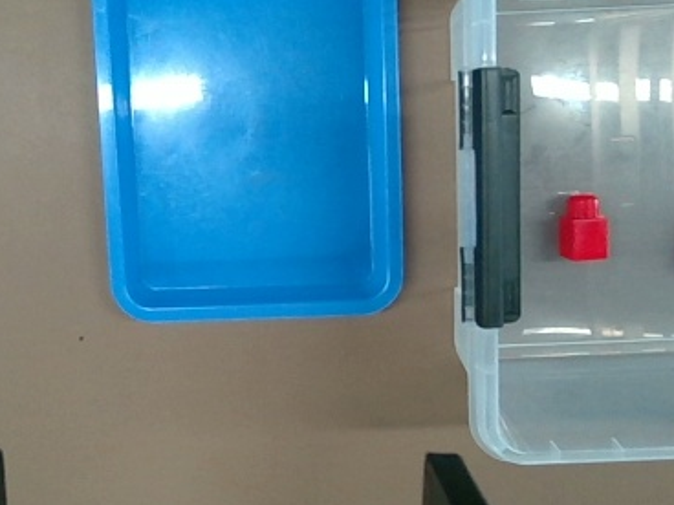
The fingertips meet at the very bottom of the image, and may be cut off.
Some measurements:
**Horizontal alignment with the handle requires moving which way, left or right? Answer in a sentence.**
I'm going with right.

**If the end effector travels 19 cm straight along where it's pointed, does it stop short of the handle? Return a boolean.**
true

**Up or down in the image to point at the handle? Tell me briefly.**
Up from the camera's view.

